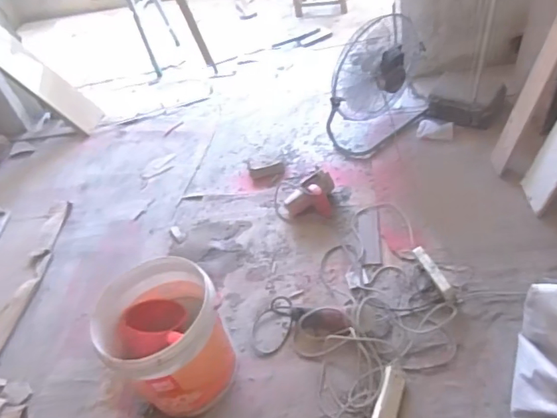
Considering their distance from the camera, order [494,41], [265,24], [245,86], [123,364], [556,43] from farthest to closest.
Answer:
[265,24] → [245,86] → [494,41] → [556,43] → [123,364]

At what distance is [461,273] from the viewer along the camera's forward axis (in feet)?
4.92

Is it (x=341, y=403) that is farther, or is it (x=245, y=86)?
(x=245, y=86)

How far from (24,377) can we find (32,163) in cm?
99.8

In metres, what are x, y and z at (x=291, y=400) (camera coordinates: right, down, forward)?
(0.042, 0.502, 1.410)

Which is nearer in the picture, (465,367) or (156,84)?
(465,367)

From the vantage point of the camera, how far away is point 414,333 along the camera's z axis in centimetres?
141.0

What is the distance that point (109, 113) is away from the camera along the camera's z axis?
245.5 cm

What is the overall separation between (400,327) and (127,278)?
749 mm

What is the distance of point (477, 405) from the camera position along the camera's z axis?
50.72 inches

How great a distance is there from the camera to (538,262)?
4.762ft

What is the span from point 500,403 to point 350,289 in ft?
1.66

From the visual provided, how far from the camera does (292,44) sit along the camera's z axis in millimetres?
2475

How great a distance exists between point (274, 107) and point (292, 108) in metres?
0.09

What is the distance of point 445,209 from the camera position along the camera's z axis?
5.465 feet

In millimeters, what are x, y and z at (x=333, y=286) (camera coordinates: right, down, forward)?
(179, 235, 1587)

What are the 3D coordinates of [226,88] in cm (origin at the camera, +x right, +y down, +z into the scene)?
(-24.7, -58.9, 238.2)

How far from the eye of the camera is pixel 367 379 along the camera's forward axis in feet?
4.51

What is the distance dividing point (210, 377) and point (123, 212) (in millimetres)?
859

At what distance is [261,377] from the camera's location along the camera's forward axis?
1477mm

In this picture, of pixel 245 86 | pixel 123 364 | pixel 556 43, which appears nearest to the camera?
pixel 123 364

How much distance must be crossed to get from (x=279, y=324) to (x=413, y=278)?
42.8cm

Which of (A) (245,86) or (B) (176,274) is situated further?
(A) (245,86)
